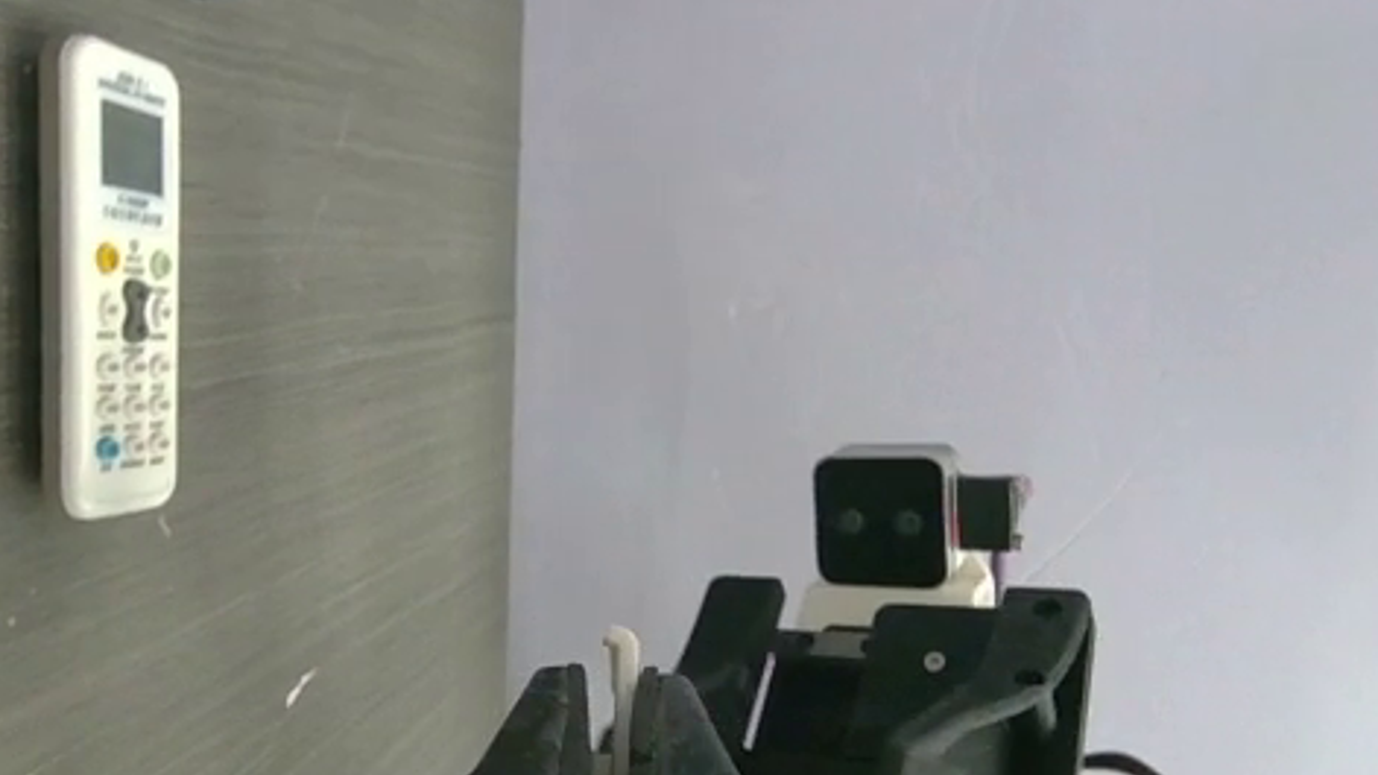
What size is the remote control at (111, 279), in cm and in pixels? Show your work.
Real span ≈ 13.1 cm
Opposite edges: (111, 45), (111, 516)
Span in pixels = 516 - 45 = 471 px
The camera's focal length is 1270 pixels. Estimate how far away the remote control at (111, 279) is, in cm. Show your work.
Depth = focal length · real span / span in pixels = 1270 · 13.1 / 471 = 35.3 cm
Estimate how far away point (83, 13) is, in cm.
36.5
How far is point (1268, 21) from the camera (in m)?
0.688
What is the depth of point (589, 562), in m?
0.819
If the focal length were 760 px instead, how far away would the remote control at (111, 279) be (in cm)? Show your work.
Depth = focal length · real span / span in pixels = 760 · 13.1 / 471 = 21.1 cm
